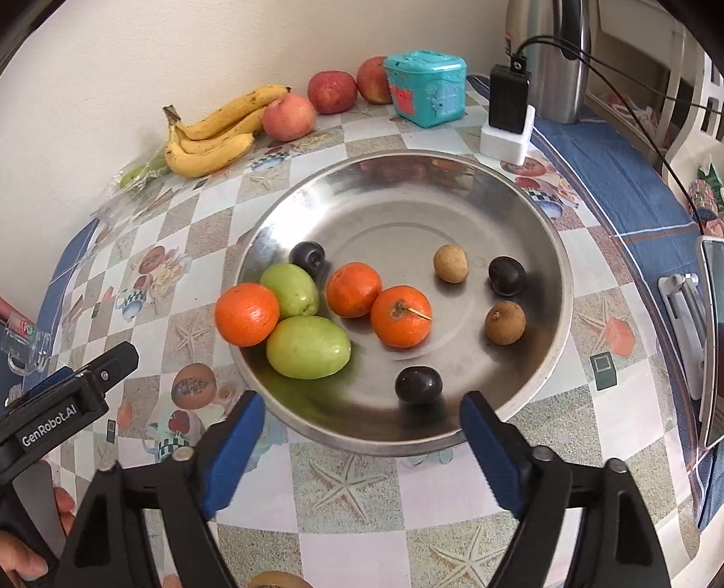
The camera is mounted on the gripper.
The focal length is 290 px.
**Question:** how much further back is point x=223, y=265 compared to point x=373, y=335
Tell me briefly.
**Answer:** Around 2.6 inches deeper.

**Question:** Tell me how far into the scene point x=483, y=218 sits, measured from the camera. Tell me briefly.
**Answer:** Depth: 8.5 inches.

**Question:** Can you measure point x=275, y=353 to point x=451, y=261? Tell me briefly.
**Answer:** Around 4.9 inches.

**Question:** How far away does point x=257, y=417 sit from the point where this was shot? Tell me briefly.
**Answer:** Depth: 4.0 inches.

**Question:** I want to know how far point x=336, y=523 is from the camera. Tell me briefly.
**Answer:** It's about 5.2 inches away.

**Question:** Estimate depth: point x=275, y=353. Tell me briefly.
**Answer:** Point x=275, y=353 sits about 6.4 inches away.

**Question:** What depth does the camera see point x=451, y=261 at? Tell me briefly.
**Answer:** Approximately 7.2 inches.

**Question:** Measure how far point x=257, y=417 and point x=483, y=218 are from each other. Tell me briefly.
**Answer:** It comes to 8.3 inches.

